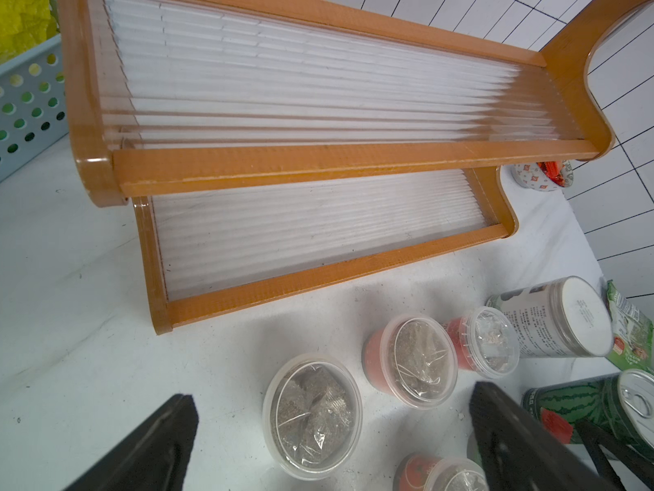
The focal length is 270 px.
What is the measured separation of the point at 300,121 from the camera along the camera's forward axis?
17.1 centimetres

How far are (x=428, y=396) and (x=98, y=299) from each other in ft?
0.978

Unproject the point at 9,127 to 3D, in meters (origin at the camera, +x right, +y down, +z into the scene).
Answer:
(-0.243, -0.084, 0.198)

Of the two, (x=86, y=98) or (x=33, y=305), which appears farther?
(x=33, y=305)

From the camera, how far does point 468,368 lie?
300 millimetres

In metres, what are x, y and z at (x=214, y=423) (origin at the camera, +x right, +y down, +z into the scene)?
(-0.096, 0.142, 0.229)

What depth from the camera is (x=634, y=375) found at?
291 millimetres

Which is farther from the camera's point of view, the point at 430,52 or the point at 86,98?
the point at 430,52

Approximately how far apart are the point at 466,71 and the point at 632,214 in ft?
1.793

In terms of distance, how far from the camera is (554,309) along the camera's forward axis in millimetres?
316

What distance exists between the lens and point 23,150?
0.219m

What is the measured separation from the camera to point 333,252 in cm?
32.6

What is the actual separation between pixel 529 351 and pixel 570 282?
89 mm

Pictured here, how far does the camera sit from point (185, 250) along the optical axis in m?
0.259

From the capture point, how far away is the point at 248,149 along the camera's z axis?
129 millimetres

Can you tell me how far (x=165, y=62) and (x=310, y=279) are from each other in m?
0.210

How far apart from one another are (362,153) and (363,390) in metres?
0.232

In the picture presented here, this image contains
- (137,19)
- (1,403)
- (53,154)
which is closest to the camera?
(137,19)

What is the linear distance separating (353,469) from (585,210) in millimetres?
683

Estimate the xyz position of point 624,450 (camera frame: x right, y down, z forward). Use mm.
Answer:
(261, 169, 253)

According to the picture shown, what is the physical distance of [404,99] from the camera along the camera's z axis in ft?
0.723

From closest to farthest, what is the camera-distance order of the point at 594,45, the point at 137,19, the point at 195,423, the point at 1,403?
the point at 195,423 → the point at 137,19 → the point at 1,403 → the point at 594,45

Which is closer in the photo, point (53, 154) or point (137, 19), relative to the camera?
point (137, 19)
